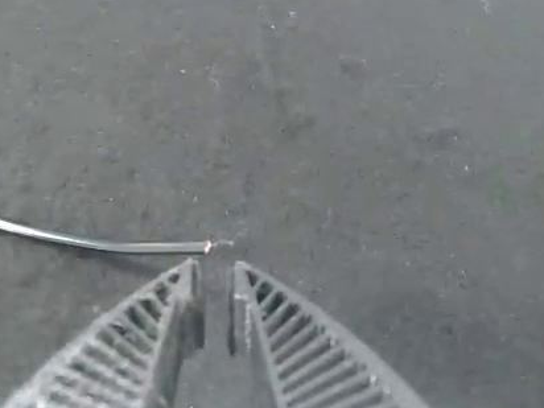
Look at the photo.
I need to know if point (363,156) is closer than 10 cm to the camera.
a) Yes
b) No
b)

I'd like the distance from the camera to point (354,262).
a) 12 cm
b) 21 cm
b)

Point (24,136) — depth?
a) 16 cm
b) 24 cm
b)

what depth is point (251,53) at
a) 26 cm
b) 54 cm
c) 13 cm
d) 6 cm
a)

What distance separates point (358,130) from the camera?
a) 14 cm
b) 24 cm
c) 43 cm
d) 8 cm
b)

